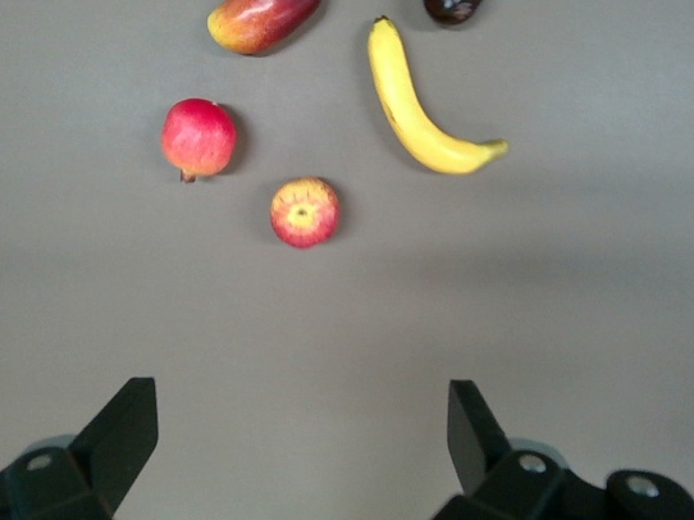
If the photo were read like a map with north at the top, which of the uniformly red round fruit at pixel (197, 138) or the red-orange mango would be further south?
=> the uniformly red round fruit
Suppose a light puff of air blows the apple slightly toward the camera's right. Do the apple and the banana end up closer together or further apart?
=> closer together
If a push sent the apple sliding away from the uniformly red round fruit at pixel (197, 138), which direction would it head from the camera's viewpoint, left or right?
=> right
Name the side of the banana where the uniformly red round fruit at pixel (197, 138) isn't, left or right.
=> right
